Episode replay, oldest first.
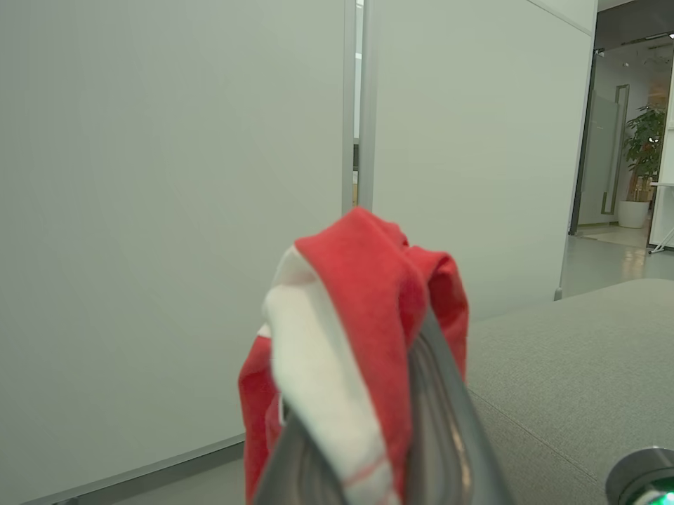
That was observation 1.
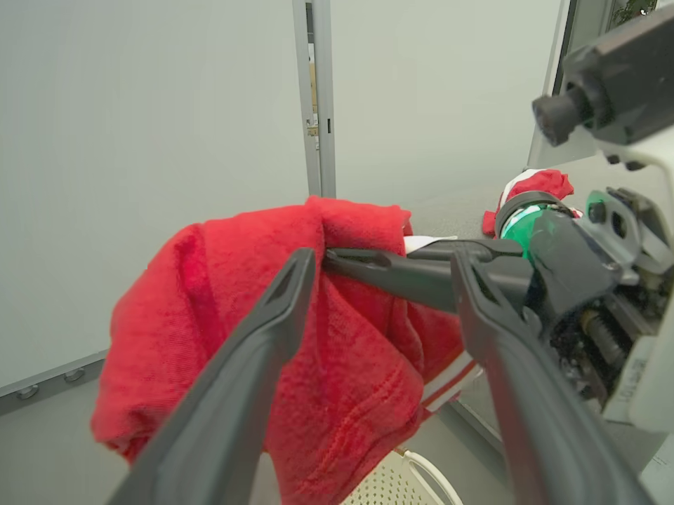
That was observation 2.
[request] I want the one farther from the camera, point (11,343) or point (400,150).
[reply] point (400,150)
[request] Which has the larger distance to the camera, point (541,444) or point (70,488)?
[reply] point (70,488)
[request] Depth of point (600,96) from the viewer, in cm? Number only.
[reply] 8.9
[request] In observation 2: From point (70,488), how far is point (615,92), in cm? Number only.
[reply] 85.4
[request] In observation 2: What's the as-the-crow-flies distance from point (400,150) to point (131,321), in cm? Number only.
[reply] 95.4
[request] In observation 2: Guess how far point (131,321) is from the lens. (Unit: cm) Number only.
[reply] 10.1
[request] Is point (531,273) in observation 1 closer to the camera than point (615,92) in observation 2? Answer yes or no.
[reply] no
